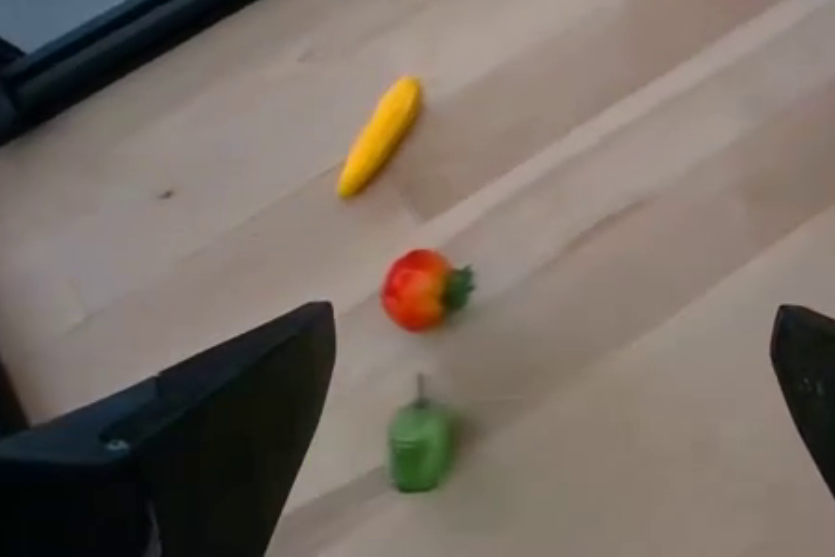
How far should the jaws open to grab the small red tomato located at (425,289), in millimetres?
I'd say 33 millimetres.

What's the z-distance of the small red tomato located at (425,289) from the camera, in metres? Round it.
0.24 metres, roughly.

